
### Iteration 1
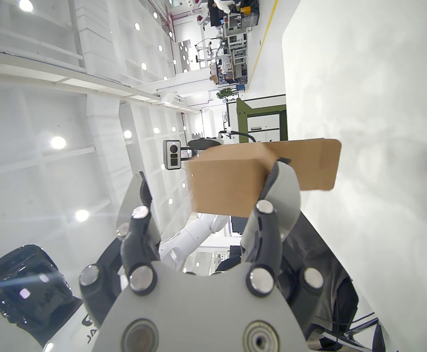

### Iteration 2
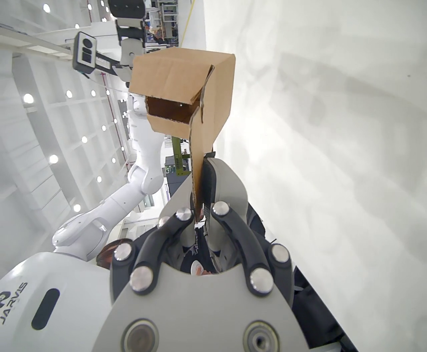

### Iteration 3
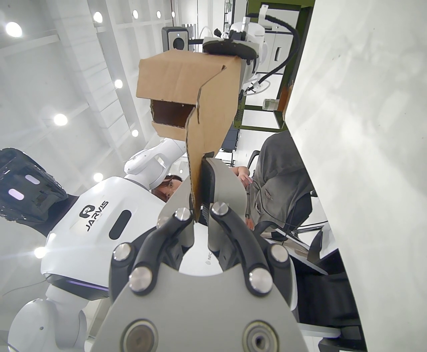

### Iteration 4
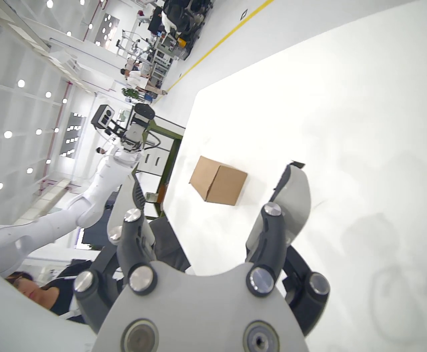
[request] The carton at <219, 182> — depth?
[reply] It's roughly 0.32 metres from the lens.
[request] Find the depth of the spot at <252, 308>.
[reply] Depth: 0.05 metres.
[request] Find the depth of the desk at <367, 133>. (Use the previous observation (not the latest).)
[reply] The depth is 0.23 metres.
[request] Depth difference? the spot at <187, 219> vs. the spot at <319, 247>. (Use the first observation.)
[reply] Around 6.39 metres deeper.
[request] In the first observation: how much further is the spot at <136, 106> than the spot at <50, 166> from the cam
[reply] Estimated 1.94 metres.
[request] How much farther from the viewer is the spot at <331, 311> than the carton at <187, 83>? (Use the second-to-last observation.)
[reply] Estimated 0.40 metres.
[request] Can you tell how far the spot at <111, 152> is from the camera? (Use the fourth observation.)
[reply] 0.56 metres or so.
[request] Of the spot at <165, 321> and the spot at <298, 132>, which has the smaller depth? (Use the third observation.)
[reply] That would be the spot at <165, 321>.
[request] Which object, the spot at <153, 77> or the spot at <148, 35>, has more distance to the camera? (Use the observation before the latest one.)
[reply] the spot at <148, 35>
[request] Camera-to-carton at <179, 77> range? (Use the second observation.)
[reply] I'd estimate 0.09 metres.
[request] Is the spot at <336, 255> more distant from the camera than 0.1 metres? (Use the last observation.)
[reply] Yes.
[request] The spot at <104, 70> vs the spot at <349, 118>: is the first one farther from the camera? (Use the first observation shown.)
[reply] Yes.
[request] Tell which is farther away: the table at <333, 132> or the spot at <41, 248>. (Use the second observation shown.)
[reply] the spot at <41, 248>
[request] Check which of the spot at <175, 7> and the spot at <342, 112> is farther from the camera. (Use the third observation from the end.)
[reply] The spot at <175, 7> is more distant.
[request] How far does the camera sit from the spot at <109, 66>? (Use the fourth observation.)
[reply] About 4.58 metres.
